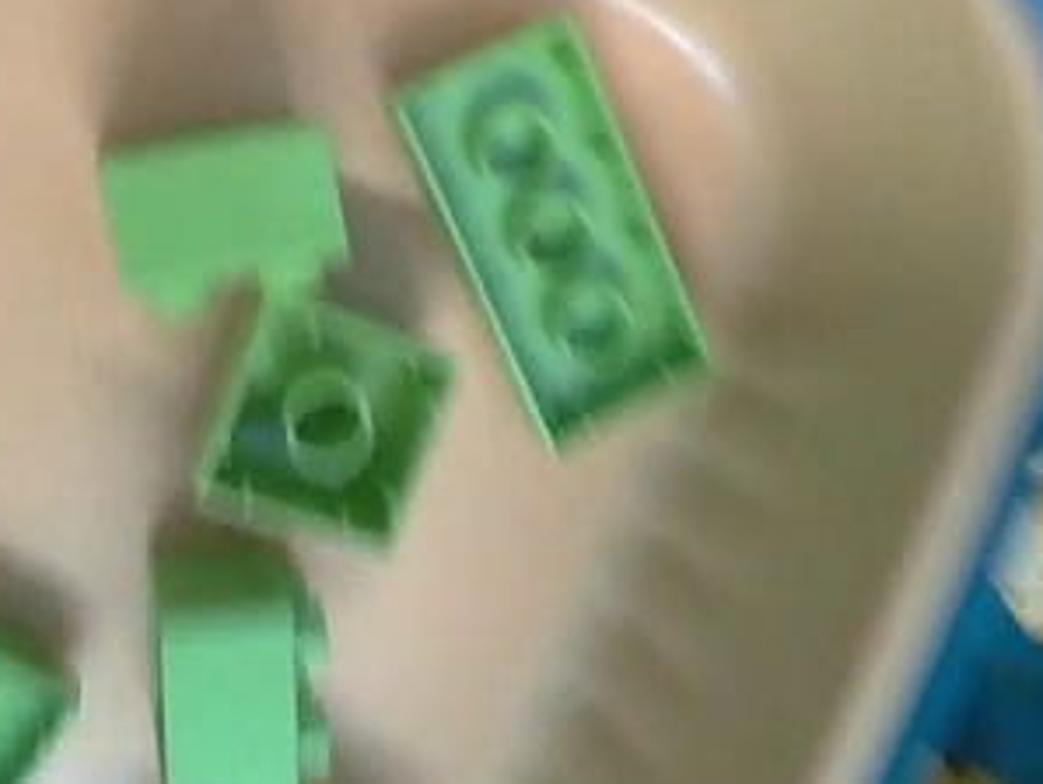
Operator: To push the green brick at x=208, y=211 toward the green lego at x=526, y=169, which side of the green brick at x=208, y=211 does my hand go on, left or right, from the camera's view? Format: JSON
Robot: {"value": "left"}
Operator: To spot the green brick at x=208, y=211 near the beginning of an edge-to-edge sweep of the photo, should the sweep begin at the left or right edge? Format: JSON
Robot: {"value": "left"}
